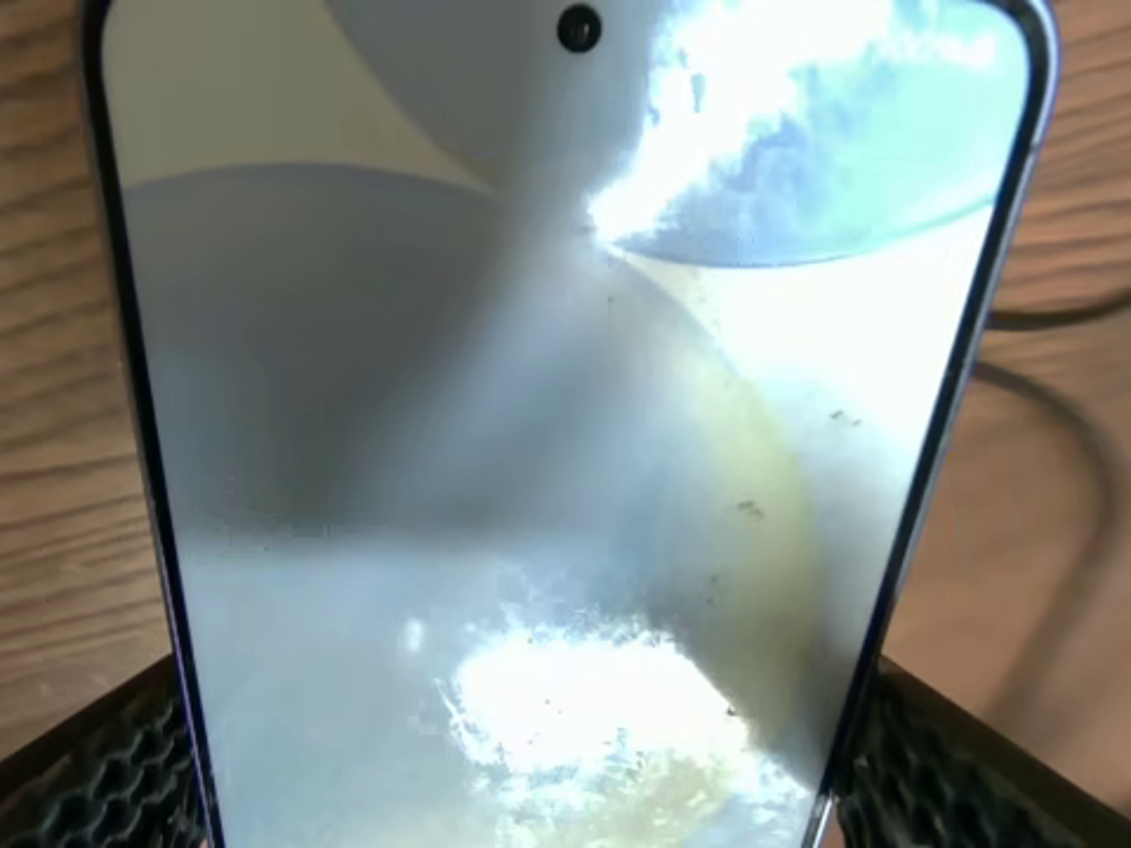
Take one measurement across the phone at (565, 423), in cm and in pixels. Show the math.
True size: about 7.7 cm
Edge pixels: (137, 423), (948, 423)
Size in pixels = 948 - 137 = 811 px
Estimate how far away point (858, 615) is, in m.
0.079
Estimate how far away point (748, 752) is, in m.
0.086
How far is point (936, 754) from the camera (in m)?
0.071
